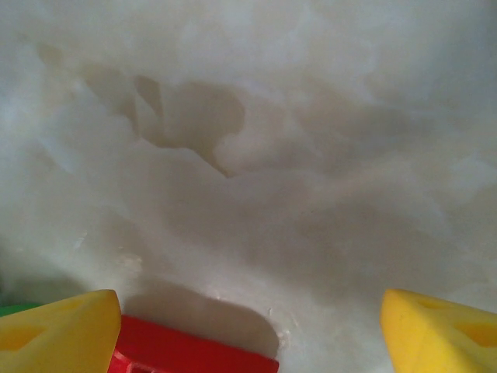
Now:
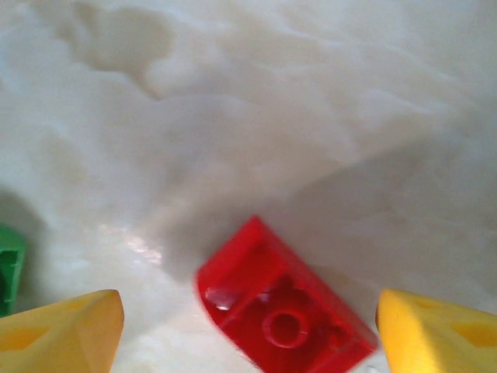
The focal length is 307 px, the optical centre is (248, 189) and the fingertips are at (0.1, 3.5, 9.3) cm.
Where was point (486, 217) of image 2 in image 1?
out of view
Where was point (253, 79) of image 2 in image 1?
[334, 152]
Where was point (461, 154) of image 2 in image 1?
out of view
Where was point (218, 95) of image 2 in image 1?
[296, 169]
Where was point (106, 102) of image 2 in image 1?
[171, 179]
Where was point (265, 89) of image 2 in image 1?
[347, 162]
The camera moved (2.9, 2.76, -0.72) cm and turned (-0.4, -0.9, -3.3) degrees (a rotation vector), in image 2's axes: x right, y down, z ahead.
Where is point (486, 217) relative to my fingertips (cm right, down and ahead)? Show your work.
In image 1: out of view, so can't triangulate
Depth by eye ≈ 10.4 cm
Right of the camera = (x − centre x) × depth / focal length = (486 − 248) × 10.4 / 307 = 8.1 cm
Down from the camera = (y − centre y) × depth / focal length = (217 − 189) × 10.4 / 307 = 0.9 cm
From the fingertips = (right, down, depth) − fingertips = (8.1, 0.9, 10.4) − (0.1, 3.5, 9.3) = (8.0, -2.6, 1.1) cm
Between the fingers? no
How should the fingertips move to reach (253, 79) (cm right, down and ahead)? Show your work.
In image 1: (334, 152)
Lens distortion: small
With the camera's turn undone = (334, 152) rotated by (0.4, 0.9, 3.3) degrees = (341, 155)
Parallax in x = 341 − 253 = 88 px
Pixels from centre = 341 − 248 = 93 px
Depth = (focal length × move right − pixels from centre × move ahead) / parallax = (307 × 2.9 − 93 × (-0.72)) / 88 = (890.3 − (-66.96)) / 88 = 957.26 / 88 = 10.9 cm
Right of the camera = (x − centre x) × depth / focal length = (253 − 248) × 10.9 / 307 = 0.2 cm
Down from the camera = (y − centre y) × depth / focal length = (79 − 189) × 10.9 / 307 = -3.9 cm
From the fingertips = (right, down, depth) − fingertips = (0.2, -3.9, 10.9) − (0.1, 3.5, 9.3) = (0.1, -7.4, 1.6) cm
Between the fingers? no
